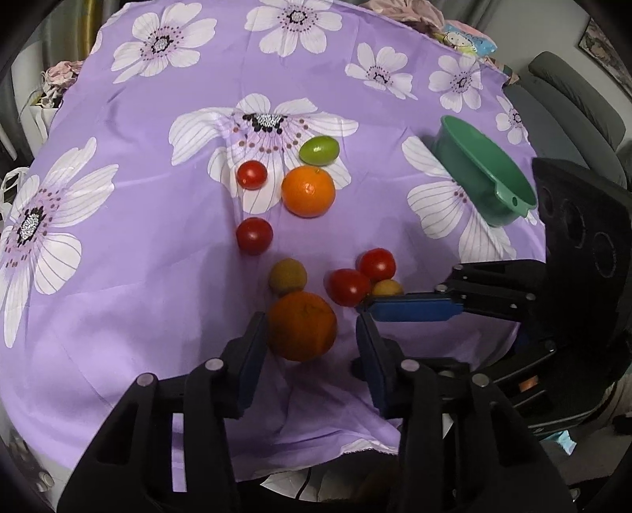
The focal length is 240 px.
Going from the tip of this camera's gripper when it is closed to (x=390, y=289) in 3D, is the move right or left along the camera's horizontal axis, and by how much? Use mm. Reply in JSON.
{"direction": "right", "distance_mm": 54}

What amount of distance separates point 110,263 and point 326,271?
18.0 cm

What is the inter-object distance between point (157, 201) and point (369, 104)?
398 mm

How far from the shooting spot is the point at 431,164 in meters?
0.286

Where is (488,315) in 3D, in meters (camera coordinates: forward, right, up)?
(0.127, 0.112, -0.037)

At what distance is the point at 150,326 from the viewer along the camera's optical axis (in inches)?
5.06

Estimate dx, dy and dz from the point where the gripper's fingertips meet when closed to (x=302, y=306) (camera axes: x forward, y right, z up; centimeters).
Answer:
(0.5, -0.8, 0.7)

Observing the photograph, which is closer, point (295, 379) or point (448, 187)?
point (295, 379)

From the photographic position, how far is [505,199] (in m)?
0.224

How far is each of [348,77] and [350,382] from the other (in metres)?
0.619

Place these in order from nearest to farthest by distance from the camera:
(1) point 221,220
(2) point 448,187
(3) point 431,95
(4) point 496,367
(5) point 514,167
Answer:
(4) point 496,367 → (1) point 221,220 → (2) point 448,187 → (5) point 514,167 → (3) point 431,95

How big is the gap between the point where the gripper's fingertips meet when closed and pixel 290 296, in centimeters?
2.3

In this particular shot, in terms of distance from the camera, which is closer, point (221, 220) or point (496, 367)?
point (496, 367)

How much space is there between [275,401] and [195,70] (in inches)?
21.91

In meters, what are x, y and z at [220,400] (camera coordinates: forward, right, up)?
(0.065, -0.032, -0.047)

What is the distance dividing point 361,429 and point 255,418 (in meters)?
0.060

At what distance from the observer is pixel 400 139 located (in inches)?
11.98

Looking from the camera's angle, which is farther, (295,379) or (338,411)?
(295,379)

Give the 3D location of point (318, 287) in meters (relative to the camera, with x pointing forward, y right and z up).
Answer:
(0.184, 0.001, -0.022)

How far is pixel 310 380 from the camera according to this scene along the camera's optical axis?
0.434 ft

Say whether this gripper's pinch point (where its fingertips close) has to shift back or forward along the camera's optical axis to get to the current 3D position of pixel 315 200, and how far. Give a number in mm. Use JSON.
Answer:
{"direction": "forward", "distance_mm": 64}

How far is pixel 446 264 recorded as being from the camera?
0.229m

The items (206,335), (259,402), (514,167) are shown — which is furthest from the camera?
(514,167)

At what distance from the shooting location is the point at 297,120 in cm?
25.4

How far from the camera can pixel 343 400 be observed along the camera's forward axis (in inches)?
4.40

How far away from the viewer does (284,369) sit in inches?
5.39

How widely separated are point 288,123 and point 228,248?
7.20 inches
